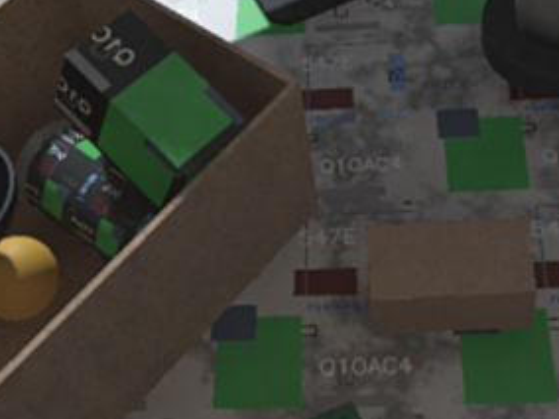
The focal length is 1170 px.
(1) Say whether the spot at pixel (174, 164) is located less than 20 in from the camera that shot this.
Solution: no
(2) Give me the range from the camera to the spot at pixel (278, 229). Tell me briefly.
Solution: Close to 37.7 in.
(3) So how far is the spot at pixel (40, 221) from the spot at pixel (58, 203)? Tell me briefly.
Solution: That's roughly 3.0 in.
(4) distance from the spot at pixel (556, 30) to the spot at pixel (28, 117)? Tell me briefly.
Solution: roughly 18.6 in
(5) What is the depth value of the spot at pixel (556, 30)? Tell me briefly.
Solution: Close to 39.5 in.
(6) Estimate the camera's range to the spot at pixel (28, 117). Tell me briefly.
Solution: 41.0 in.
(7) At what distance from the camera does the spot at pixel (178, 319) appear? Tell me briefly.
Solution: I'd estimate 35.4 in.
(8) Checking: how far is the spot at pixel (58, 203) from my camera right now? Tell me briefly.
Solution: It's 37.5 in away.
